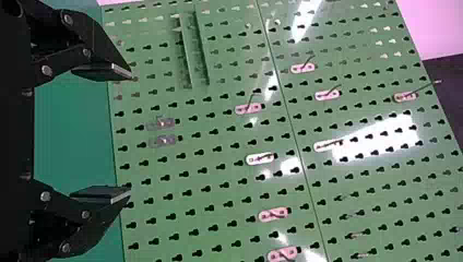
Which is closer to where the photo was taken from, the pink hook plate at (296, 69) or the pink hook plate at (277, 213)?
The closer one is the pink hook plate at (277, 213).
